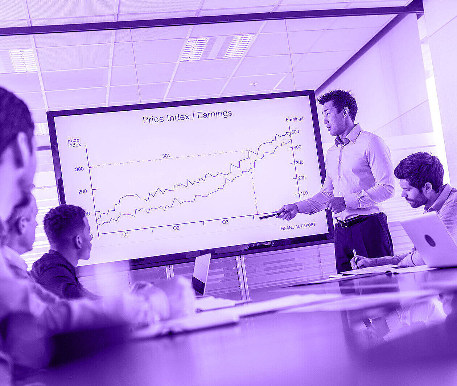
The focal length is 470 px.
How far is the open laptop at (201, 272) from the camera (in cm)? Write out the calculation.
Edges: (204, 254), (197, 295)
Actual size ≈ 22.1 cm
Size in the image = sqrt((204 - 197)^2 + (295 - 254)^2) = 42 px
Distance = focal length * actual size / size in the image = 470 * 22.1 / 42 = 247.3 cm
